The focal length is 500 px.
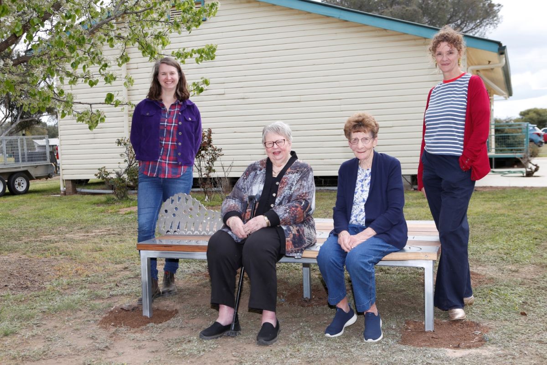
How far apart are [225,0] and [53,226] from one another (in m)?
6.42

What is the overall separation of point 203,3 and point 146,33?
621 cm

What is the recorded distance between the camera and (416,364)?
105 inches

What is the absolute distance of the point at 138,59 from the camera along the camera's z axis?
12227mm

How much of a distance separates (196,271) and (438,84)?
2810 mm

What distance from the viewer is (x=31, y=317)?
3.66 m

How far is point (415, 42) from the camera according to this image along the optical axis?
10273 millimetres

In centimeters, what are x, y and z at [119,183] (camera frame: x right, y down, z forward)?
(-330, 1, 1073)

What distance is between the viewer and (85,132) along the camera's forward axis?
12852 millimetres

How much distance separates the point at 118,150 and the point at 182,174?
30.2ft

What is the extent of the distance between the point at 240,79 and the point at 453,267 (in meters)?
8.84

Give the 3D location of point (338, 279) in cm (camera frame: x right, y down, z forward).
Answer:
(41, 61, 314)

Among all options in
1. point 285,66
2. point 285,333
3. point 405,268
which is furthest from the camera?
point 285,66

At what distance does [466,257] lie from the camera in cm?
337

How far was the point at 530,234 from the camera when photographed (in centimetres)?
591

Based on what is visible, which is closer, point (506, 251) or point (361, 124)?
point (361, 124)

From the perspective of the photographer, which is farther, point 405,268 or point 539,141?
point 539,141

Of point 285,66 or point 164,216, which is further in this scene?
point 285,66

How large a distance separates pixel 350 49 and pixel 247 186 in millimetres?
7922

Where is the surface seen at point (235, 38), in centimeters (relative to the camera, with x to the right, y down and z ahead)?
(-87, -330, 1145)

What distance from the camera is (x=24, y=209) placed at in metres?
10.3

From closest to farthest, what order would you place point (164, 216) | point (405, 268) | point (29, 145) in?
1. point (164, 216)
2. point (405, 268)
3. point (29, 145)

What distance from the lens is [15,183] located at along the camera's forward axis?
13875mm
